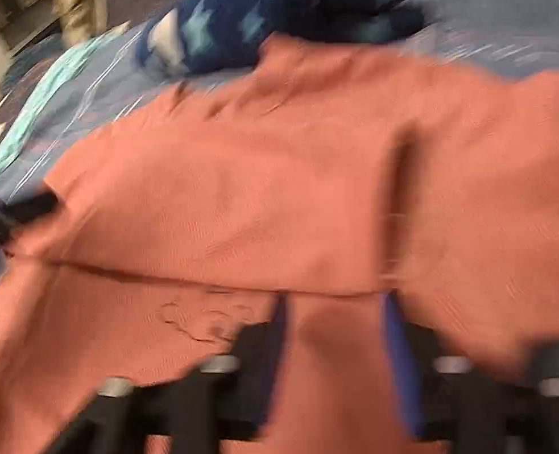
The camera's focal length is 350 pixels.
Compute the depth of the spot at column 157, row 289 in camera coordinates. -> 16.9 centimetres
need distance the spot at column 307, row 184 to the spot at column 42, row 318 -> 19.6 centimetres
Next, the distance between the spot at column 442, row 322 and the spot at column 234, row 426. -> 7.3 centimetres
Determine whether the spot at column 42, row 318 or the spot at column 234, row 426 is closer to the camera. -> the spot at column 234, row 426
Is the spot at column 307, row 184 or is the spot at column 442, row 322 the farther one from the camera? -> the spot at column 307, row 184
Please tell me the depth of the spot at column 356, row 318 as seen from the camera. -> 12.0 centimetres
How far apart are the spot at column 157, row 289 and the spot at column 79, row 185 in real space, point to point? -> 17.7 centimetres
Tell me how far into the scene the spot at column 79, row 185 sits, measured from the camera. -> 28.1 centimetres
